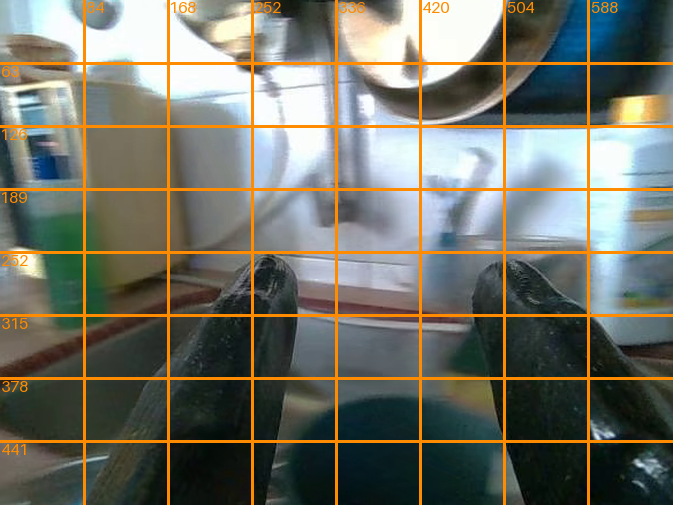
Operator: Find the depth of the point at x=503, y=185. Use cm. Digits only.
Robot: 53
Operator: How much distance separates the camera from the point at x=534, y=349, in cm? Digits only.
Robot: 7
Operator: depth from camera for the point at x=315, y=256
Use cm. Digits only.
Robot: 68
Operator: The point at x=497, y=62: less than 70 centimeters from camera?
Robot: yes
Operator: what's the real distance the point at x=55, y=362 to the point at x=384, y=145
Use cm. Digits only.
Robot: 45
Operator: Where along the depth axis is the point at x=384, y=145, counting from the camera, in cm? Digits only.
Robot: 59
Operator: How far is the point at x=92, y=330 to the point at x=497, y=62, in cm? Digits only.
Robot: 53
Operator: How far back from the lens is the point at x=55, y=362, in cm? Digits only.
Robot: 49
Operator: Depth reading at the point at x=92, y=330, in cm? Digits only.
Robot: 55
